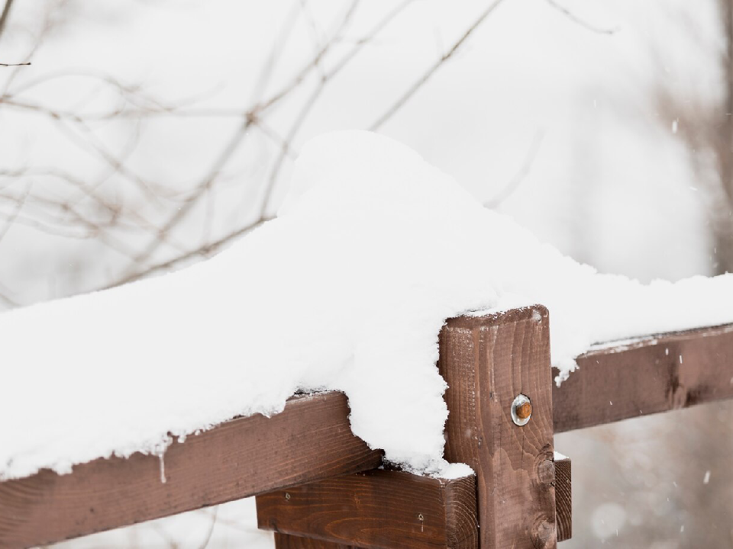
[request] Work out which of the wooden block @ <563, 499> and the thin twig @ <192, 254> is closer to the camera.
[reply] wooden block
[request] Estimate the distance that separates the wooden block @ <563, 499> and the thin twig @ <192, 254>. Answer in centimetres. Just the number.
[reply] 79.1
